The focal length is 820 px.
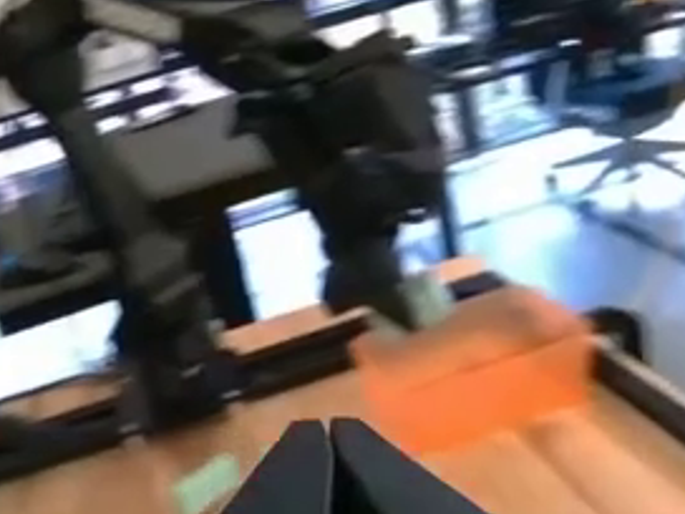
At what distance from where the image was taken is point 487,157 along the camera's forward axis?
3.76 meters

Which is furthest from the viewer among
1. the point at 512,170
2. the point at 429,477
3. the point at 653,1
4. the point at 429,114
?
the point at 512,170

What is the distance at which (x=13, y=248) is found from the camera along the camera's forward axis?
1262mm

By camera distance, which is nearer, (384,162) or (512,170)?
(384,162)

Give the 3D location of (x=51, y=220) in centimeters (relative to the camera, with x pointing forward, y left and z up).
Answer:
(133.9, 49.2, 6.2)

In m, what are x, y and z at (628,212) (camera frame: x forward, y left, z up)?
(3.329, -1.098, 0.164)

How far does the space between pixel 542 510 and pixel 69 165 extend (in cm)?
49.4

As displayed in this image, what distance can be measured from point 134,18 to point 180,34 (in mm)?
44

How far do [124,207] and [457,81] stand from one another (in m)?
1.97

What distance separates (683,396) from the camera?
699 mm

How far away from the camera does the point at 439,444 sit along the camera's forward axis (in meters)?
0.70

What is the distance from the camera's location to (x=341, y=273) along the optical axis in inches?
23.92

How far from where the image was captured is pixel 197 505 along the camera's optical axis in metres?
0.68

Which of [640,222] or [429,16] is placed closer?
[640,222]

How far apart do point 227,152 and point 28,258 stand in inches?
13.67

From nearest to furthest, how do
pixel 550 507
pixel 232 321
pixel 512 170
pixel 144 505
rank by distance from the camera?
pixel 550 507, pixel 144 505, pixel 232 321, pixel 512 170

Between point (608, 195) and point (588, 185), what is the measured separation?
102 millimetres

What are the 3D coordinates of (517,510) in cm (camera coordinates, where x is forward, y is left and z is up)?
(62.2, -13.1, -19.2)

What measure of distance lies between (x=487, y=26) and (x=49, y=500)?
2.06 m

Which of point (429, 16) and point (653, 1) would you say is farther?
point (429, 16)

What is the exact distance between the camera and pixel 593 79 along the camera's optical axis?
344.6 cm

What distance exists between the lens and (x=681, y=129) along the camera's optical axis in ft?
11.76

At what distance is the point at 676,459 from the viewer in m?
0.64
